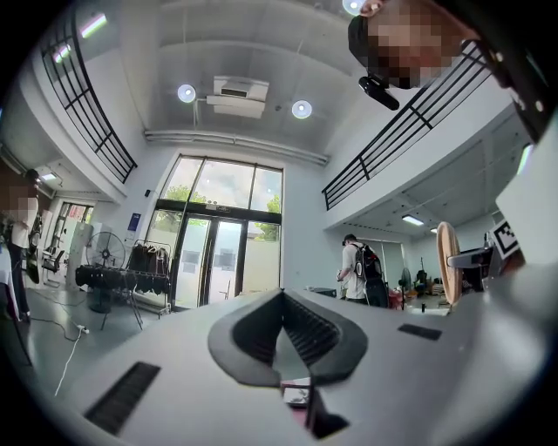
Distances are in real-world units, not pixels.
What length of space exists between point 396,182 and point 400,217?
7.333 ft

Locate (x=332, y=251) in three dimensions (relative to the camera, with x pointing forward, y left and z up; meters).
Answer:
(3.494, -1.475, -0.758)

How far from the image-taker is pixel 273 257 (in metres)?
3.26

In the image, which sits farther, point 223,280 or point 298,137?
point 298,137

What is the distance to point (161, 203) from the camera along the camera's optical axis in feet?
9.14

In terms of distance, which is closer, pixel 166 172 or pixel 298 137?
pixel 166 172

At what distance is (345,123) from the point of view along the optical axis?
2.94 m

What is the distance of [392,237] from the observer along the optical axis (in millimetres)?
4315

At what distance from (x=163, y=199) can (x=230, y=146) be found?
2510 mm

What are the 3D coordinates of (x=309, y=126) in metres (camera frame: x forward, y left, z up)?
(3.913, -1.017, 3.414)

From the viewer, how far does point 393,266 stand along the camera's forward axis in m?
4.12

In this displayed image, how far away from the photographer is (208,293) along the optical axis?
2.59m

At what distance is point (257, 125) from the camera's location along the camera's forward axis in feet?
12.77

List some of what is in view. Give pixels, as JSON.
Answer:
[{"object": "backpack", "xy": [357, 271]}]

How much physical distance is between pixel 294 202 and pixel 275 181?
99.4 centimetres

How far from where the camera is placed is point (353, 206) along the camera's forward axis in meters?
2.57

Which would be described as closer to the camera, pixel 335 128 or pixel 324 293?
pixel 324 293

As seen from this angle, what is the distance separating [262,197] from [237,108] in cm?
263.7
